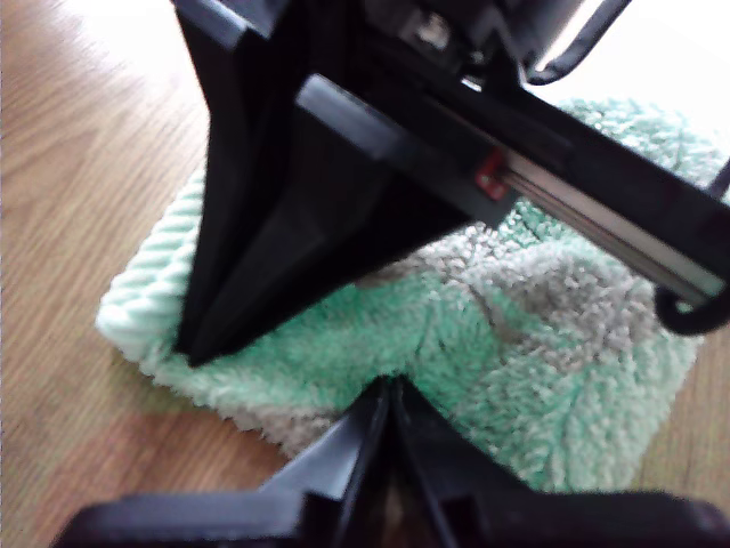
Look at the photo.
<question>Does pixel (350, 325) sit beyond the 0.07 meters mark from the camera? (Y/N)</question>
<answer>Y</answer>
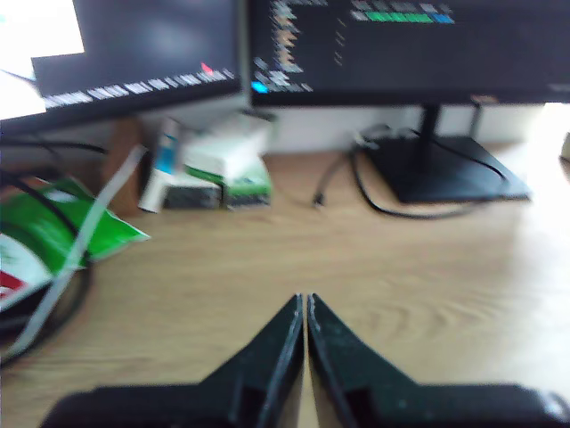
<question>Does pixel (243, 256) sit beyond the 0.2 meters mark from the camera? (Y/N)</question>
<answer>Y</answer>
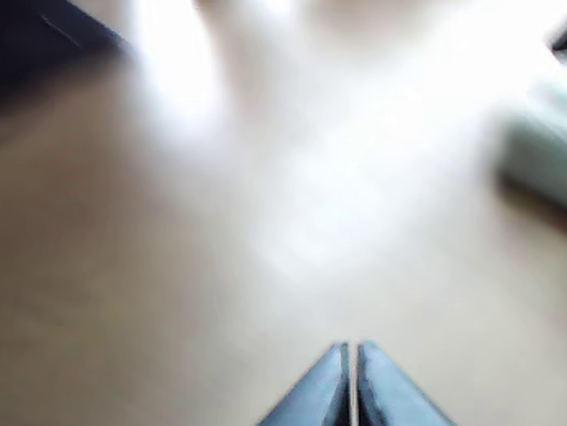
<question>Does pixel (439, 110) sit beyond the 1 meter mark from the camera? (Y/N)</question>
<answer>N</answer>
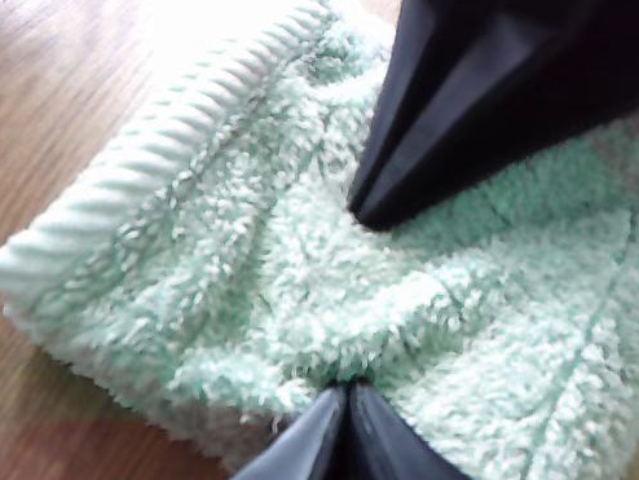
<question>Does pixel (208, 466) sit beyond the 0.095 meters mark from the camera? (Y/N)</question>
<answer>Y</answer>
